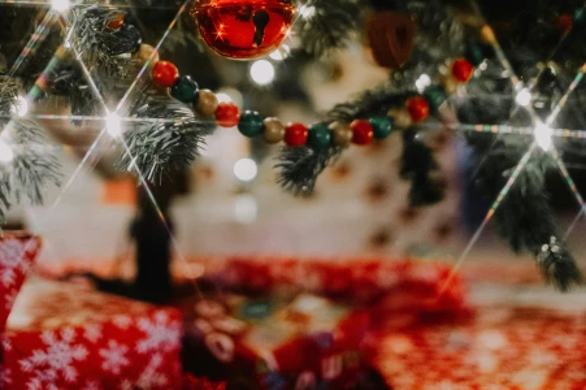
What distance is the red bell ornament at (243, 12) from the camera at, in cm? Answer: I'd say 67.6 cm.
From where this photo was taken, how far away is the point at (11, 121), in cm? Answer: Somewhere near 66.7 cm.
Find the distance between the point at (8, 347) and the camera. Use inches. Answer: The camera is 28.2 in from the point at (8, 347).
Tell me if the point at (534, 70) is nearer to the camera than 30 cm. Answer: no
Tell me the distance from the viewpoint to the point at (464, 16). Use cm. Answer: I'd estimate 87.3 cm.
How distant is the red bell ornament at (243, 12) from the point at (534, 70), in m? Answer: Estimated: 0.255 m.
